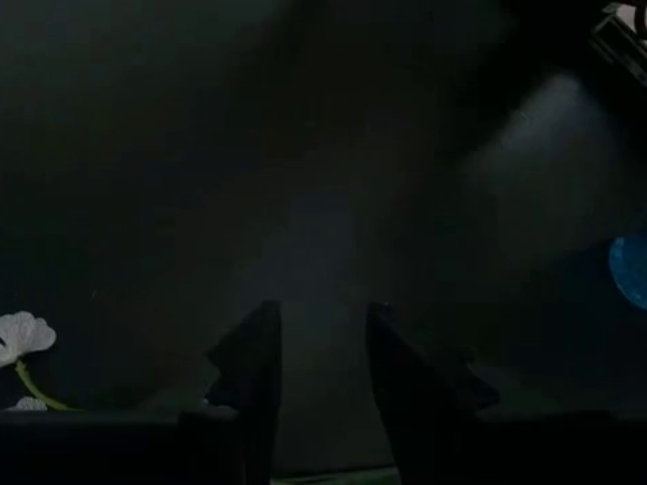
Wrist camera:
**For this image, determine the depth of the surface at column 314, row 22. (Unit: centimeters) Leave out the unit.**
34.0

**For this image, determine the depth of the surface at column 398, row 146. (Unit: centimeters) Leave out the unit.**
32.8

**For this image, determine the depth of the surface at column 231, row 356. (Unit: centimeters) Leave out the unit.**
7.3

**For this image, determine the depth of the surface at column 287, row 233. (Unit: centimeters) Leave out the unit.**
27.1

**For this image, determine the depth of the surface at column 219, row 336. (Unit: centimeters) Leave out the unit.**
23.4

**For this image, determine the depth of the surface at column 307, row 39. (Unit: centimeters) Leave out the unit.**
33.2

